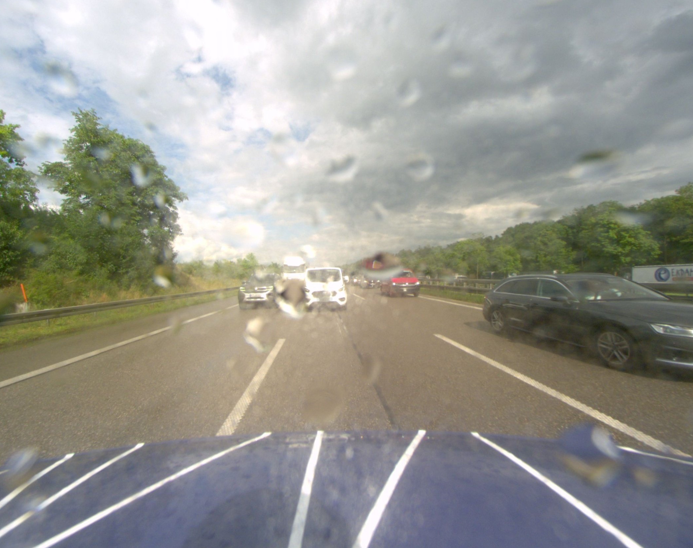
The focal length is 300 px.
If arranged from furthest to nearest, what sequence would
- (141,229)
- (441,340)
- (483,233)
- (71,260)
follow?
(483,233), (141,229), (71,260), (441,340)

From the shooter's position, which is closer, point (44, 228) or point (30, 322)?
point (30, 322)

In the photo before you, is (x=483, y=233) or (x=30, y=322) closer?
(x=30, y=322)

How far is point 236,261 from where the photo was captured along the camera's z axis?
65.9m

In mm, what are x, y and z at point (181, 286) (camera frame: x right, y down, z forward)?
(-14822, 1096, 25582)

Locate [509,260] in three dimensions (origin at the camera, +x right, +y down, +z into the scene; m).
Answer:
(33.54, -2.78, 66.09)

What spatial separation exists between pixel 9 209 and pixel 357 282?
36.5 metres

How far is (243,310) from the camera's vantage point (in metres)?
14.5

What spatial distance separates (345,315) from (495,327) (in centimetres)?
618

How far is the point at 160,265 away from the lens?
2668 centimetres

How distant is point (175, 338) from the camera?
8154 millimetres

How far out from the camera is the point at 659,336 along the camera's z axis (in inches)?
179

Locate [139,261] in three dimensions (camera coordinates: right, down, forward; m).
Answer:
(-13.50, -0.82, 18.37)

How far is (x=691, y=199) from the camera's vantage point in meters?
61.8

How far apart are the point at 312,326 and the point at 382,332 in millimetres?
2322

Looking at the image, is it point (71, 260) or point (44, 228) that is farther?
point (44, 228)

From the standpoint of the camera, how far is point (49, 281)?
12.2 meters

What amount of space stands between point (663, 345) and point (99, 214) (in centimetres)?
2307

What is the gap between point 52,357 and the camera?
20.6 ft

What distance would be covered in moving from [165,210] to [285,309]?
17.9 m

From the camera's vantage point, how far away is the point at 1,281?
1092cm

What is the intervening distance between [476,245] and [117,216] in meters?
80.7

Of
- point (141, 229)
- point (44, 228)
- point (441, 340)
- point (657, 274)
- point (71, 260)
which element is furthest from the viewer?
point (657, 274)
